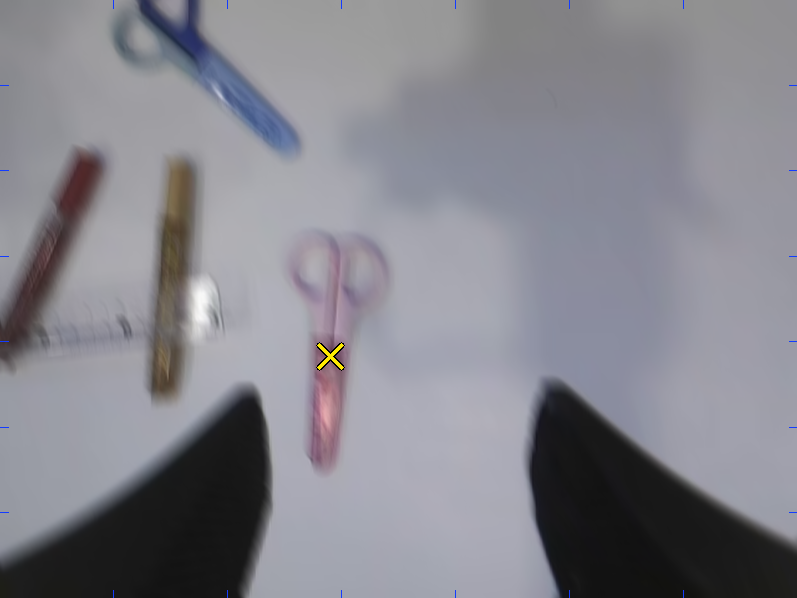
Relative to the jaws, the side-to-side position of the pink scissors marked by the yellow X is 32mm left.
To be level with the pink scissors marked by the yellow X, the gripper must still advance 181mm.
